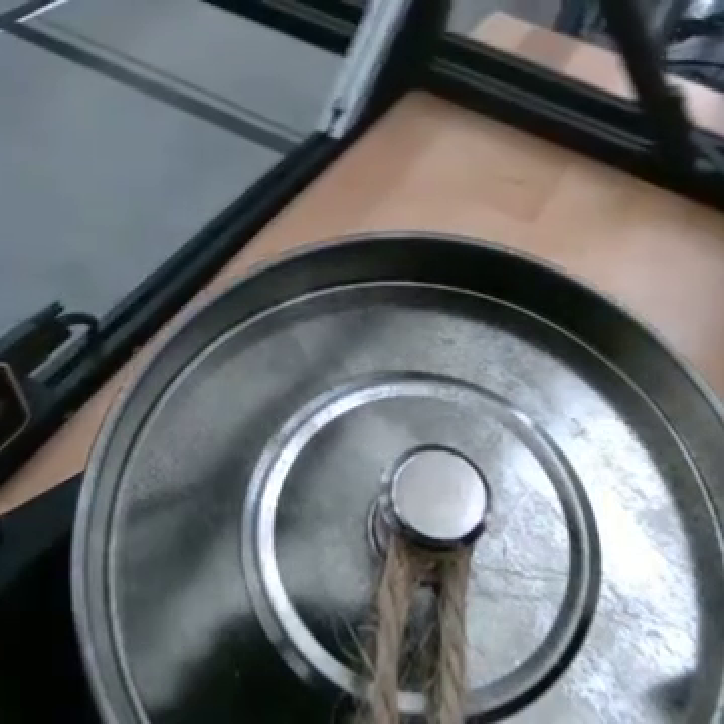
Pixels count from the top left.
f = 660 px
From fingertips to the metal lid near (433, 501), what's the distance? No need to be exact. About 3 centimeters straight-line.
